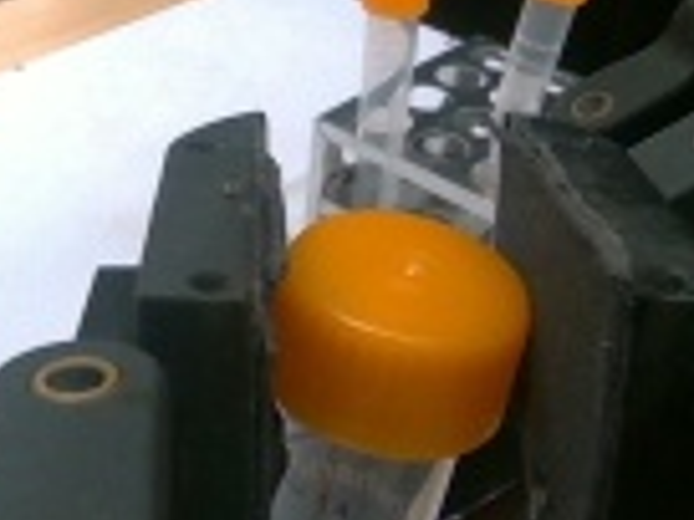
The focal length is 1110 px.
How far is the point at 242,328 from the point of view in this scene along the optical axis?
72mm

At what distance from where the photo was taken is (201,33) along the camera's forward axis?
58.3 centimetres

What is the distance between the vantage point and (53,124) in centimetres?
49.0

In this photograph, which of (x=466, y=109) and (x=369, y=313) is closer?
(x=369, y=313)

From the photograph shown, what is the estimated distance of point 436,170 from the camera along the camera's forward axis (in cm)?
35.1

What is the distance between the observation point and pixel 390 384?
0.09m

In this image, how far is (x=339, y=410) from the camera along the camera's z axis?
0.09 m

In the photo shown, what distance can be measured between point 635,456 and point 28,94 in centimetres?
47.8

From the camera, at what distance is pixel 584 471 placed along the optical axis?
0.249 ft

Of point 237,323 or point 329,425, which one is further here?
point 329,425

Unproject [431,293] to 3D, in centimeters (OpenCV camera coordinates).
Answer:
(0.7, 0.3, 9.2)

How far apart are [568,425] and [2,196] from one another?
0.39 meters

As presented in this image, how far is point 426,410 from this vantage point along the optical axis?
8.9 centimetres

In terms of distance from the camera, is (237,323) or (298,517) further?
(298,517)

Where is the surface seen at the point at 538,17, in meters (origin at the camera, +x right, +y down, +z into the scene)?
(0.063, -0.081, 0.369)

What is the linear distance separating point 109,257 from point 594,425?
36.0 cm

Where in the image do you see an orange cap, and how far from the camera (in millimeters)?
[405, 328], 89 millimeters
